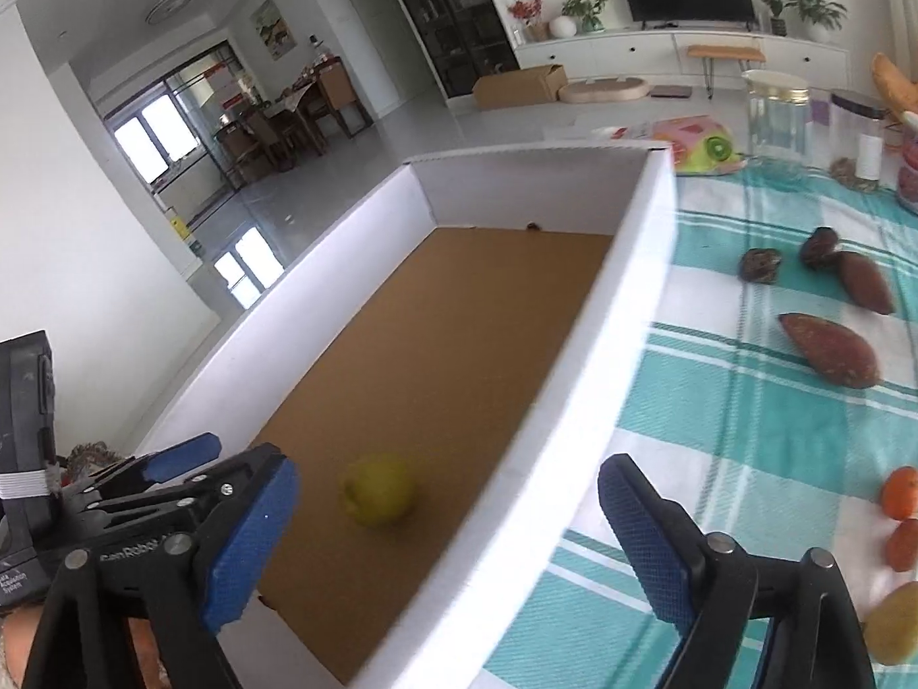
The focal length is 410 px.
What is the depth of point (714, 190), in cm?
35.7
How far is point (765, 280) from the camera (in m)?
0.259
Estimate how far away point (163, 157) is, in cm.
370.5
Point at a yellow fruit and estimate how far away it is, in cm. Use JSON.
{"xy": [379, 492], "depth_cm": 23.7}
